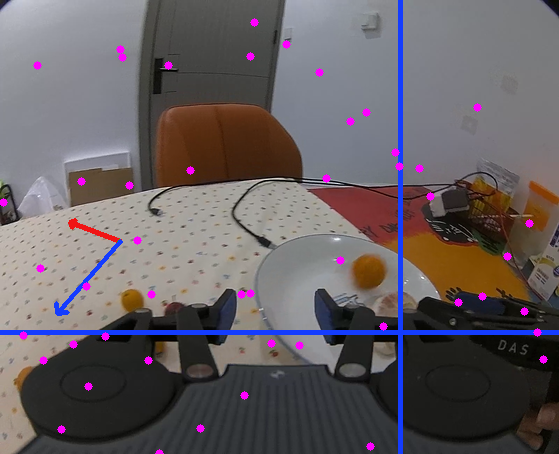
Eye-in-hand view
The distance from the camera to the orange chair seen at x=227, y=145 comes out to 0.693 m.
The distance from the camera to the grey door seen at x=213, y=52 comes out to 1.296 m.
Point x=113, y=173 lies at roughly 1.334 m from the camera.
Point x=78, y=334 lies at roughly 0.190 m from the camera.
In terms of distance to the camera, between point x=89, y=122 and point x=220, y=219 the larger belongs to point x=89, y=122.
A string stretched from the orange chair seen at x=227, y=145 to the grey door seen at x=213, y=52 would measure 1.095 m.
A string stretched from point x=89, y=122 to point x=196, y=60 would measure 0.758 m.
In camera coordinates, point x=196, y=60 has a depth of 1.279 m.
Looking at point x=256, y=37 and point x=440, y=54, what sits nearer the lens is point x=440, y=54.
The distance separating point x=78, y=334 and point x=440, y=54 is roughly 1.108 m.
